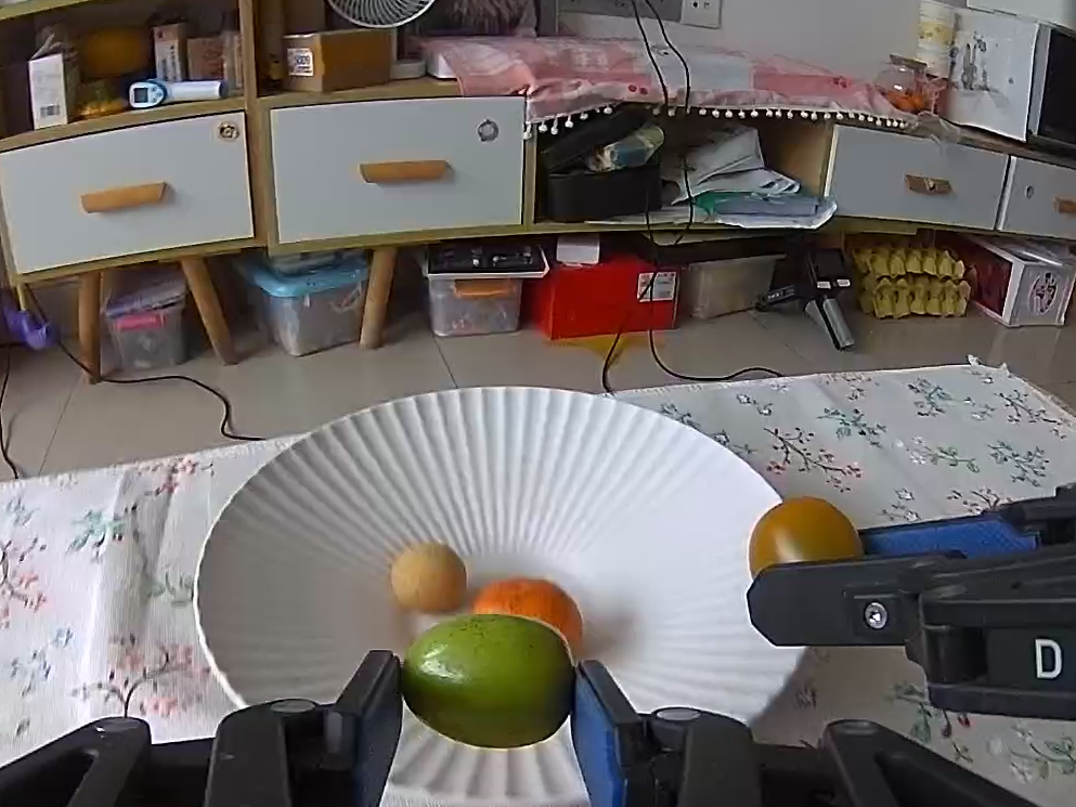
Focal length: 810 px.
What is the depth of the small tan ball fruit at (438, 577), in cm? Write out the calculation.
Actual size ≈ 2.7 cm
Edges: (389, 577), (466, 577)
Size in pixels = 466 - 389 = 77 px
Distance from the camera = focal length * actual size / size in pixels = 810 * 2.7 / 77 = 28.4 cm
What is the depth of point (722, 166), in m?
1.203
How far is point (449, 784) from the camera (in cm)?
19.5
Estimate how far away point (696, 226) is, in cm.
120.6
